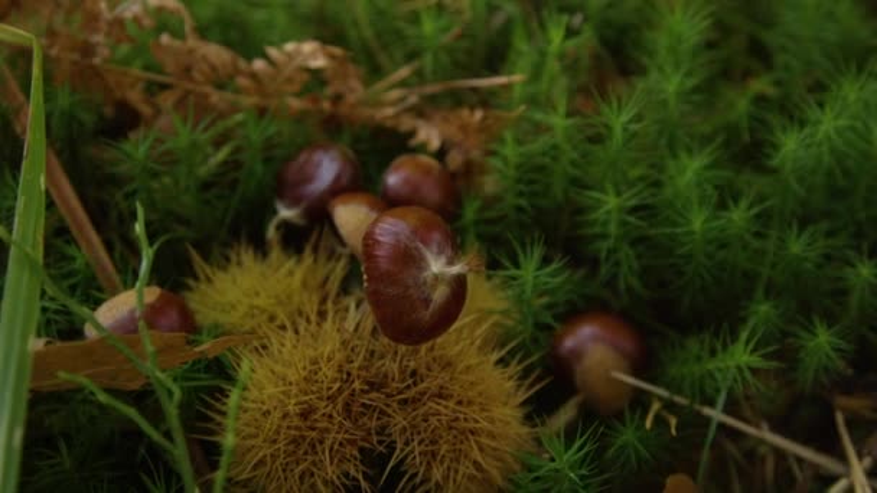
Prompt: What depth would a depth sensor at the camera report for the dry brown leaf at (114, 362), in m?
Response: 0.313m

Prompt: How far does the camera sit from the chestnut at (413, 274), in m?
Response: 0.317m

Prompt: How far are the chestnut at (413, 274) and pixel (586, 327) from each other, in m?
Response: 0.059m

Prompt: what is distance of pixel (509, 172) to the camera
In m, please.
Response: 0.378m

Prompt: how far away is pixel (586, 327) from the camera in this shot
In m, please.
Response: 0.357m

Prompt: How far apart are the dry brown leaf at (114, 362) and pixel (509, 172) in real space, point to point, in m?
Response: 0.118m

